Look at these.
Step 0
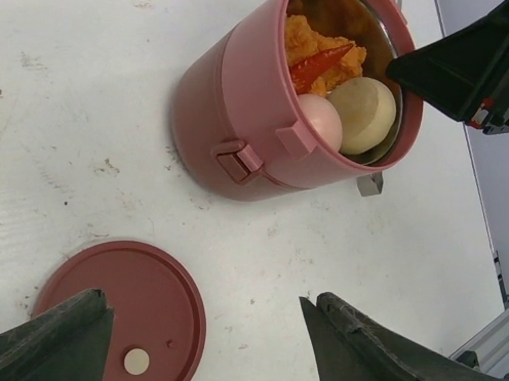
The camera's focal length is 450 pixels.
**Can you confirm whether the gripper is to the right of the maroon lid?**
yes

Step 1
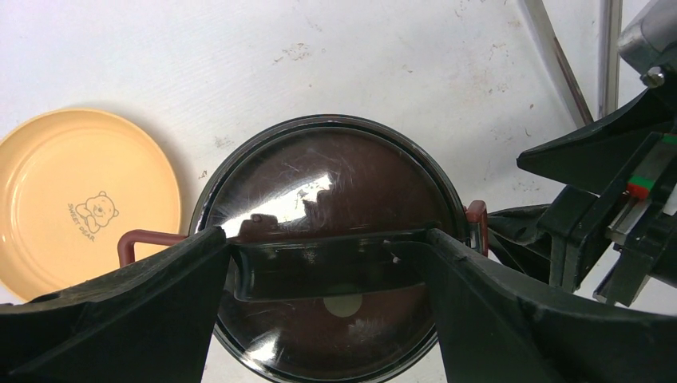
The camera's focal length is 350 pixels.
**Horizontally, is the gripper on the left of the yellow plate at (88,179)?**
no

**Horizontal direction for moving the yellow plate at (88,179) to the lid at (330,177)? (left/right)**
right

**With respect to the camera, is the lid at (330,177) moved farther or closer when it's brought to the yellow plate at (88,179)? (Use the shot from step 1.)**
farther

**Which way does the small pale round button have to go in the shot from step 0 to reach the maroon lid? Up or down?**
up

